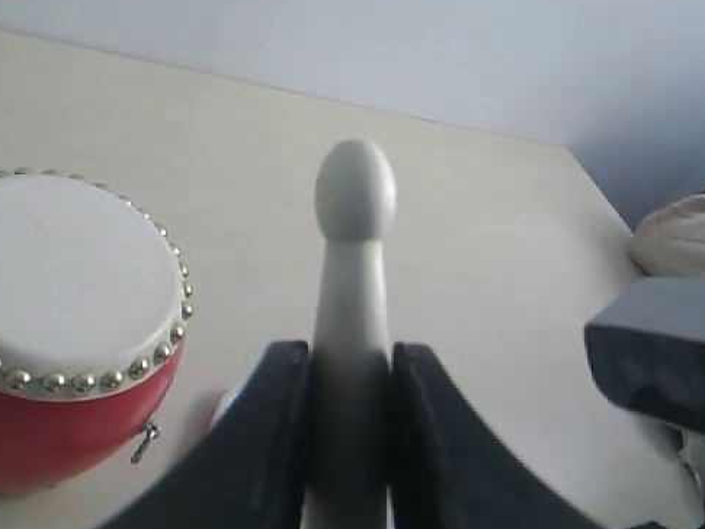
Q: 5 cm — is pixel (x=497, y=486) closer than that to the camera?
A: No.
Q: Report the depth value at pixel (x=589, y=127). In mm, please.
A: 995
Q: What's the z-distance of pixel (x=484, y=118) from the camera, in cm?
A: 89.2
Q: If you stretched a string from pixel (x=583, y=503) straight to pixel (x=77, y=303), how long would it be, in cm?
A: 41.1
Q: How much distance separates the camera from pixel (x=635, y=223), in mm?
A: 1280
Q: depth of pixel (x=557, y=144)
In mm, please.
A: 1000
